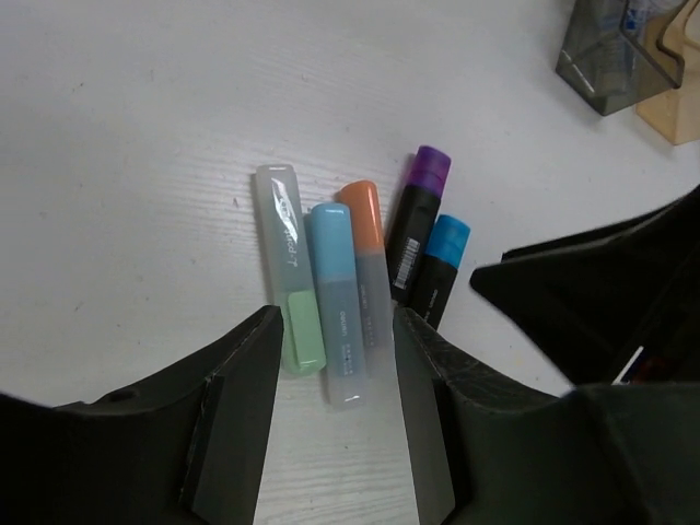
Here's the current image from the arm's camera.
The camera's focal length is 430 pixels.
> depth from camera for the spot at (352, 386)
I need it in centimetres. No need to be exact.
about 25 cm
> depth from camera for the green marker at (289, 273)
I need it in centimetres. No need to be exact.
about 24 cm
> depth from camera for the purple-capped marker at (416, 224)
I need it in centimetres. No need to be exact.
about 28 cm
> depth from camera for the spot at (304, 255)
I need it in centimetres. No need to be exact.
about 24 cm
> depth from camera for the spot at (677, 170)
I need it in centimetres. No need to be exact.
about 45 cm
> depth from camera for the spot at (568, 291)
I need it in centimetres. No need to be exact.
about 18 cm
